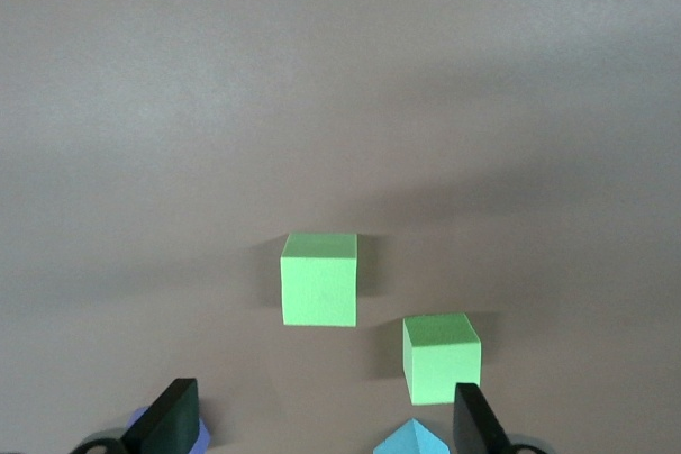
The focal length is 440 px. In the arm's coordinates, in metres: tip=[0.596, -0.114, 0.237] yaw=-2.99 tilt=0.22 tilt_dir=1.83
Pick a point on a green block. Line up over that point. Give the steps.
Green block: pixel (319, 262)
Spot straight below the gripper: (335, 228)
Offset right in the image ≈ -0.013 m
Offset up in the image ≈ -0.010 m
Image right, in the arm's axes = (cos(yaw), sin(yaw)) = (cos(-2.99), sin(-2.99)) = (-0.989, -0.151)
Image up, in the arm's axes = (-sin(yaw), cos(yaw)) = (0.151, -0.989)
Move = offset right × image right + offset up × image up = -0.013 × (-0.989, -0.151) + (-0.010) × (0.151, -0.989) = (0.011, 0.012) m
Goal = tip + move = (0.596, -0.114) + (0.011, 0.012) = (0.607, -0.102) m
Distance to move = √(0.011² + 0.012²) = 0.016 m
Already lined up (within 0.02 m)? 0.016 < 0.02, so yes
